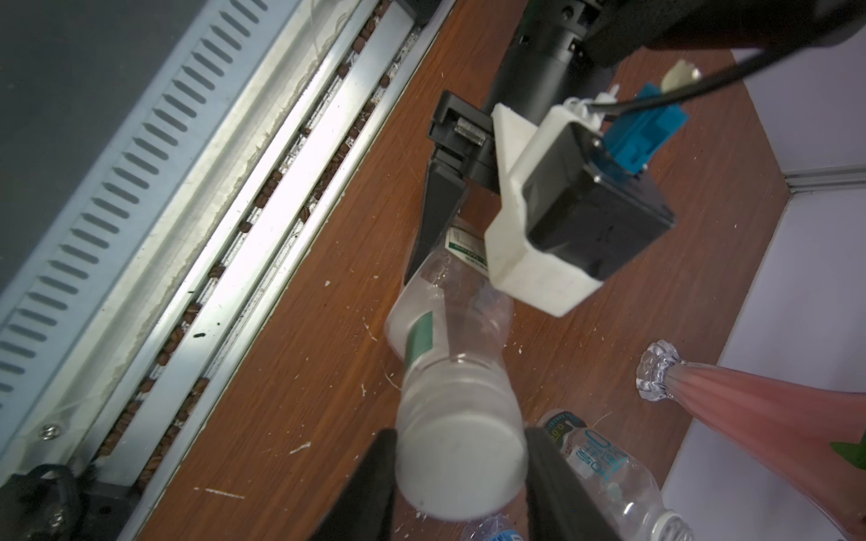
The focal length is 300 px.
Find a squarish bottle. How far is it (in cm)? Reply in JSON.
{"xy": [618, 481], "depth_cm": 30.2}
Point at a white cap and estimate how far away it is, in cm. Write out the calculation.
Location: (461, 440)
Endpoints: (397, 440), (525, 441)
Span in the image = sqrt((525 - 397)^2 + (441 - 440)^2) = 128 px
True span: about 3.5 cm
Depth = focal length * true span / span in the image = 300 * 3.5 / 128 = 8.2 cm
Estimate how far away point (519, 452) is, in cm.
8.4
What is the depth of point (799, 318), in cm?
54.6
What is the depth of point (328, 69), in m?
0.247
